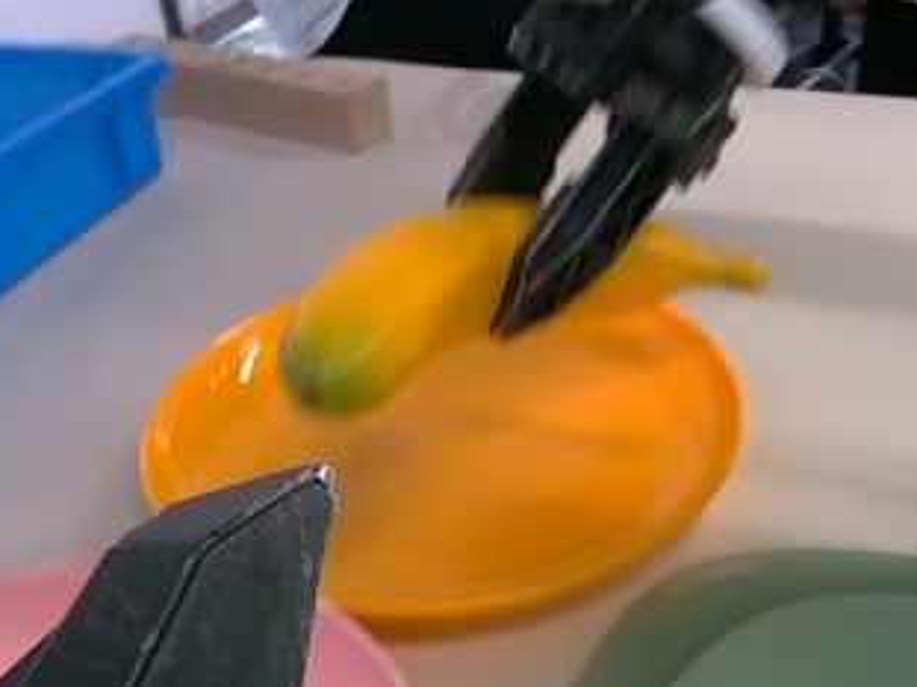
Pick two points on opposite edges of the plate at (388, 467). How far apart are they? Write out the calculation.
Real size ~ 18.7 cm
Endpoints: (142, 465), (726, 470)
Apparent size = sqrt((726 - 142)**2 + (470 - 465)**2) = 584 px
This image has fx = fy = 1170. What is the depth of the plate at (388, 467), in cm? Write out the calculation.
Distance = focal length * real size / apparent size = 1170 * 18.7 / 584 = 37.5 cm
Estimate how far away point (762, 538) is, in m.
0.360
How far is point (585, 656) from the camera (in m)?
0.321
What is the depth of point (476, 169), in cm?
36.7
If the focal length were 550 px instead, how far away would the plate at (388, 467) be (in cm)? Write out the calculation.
Distance = focal length * real size / apparent size = 550 * 18.7 / 584 = 17.6 cm
